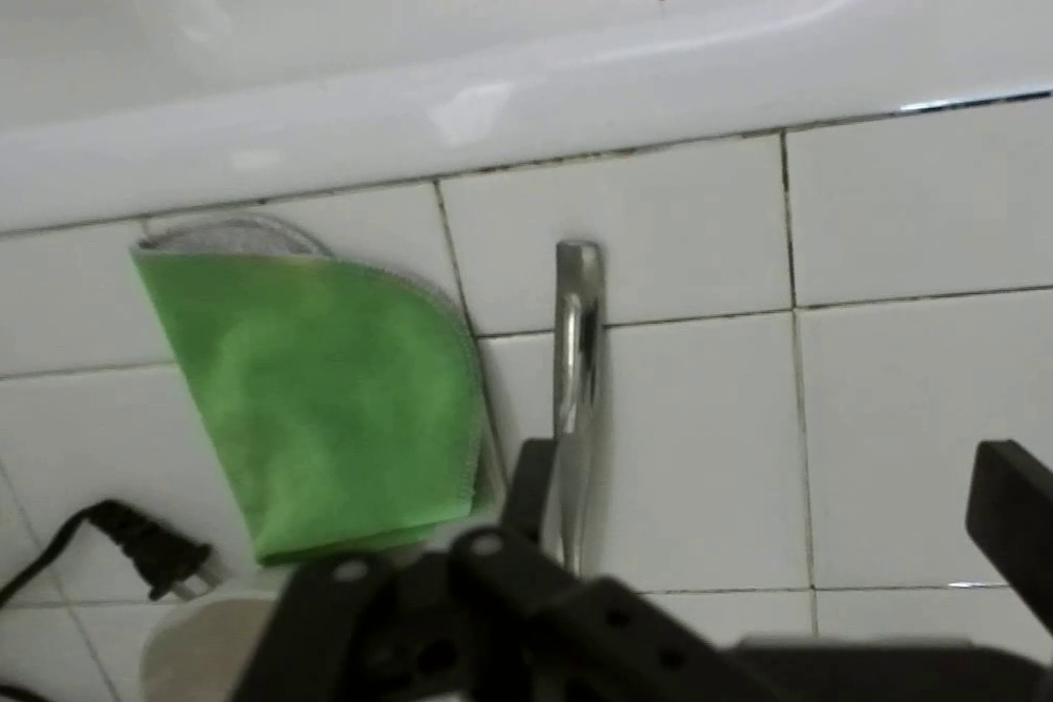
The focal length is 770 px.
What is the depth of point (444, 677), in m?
0.115
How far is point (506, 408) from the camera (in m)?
0.280
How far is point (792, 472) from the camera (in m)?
0.273
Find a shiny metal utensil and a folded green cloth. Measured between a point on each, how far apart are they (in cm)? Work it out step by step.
Shiny metal utensil: at (577, 315), depth ≈ 25.7 cm
Folded green cloth: at (336, 400), depth ≈ 26.6 cm
Gap across the image ≈ 8.8 cm
Depth gap = 26.6 − 25.7 = 0.9 cm
Total distance = √(gap across the image² + depth gap²) = √(8.8² + 0.9²) = 8.8 cm
